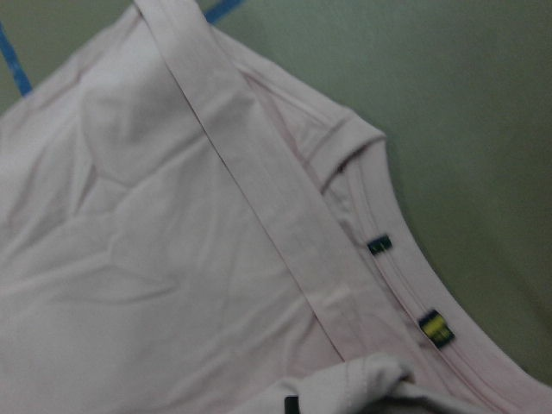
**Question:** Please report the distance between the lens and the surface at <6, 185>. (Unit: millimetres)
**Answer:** approx. 283mm

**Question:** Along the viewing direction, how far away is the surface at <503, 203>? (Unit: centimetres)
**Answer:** approx. 20.9cm

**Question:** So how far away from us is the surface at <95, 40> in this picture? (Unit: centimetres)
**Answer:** approx. 27.5cm

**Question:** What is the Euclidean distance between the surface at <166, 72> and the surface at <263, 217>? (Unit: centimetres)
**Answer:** approx. 11.5cm

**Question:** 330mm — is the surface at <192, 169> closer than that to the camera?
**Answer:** yes

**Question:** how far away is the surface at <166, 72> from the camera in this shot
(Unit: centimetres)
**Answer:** approx. 25.9cm

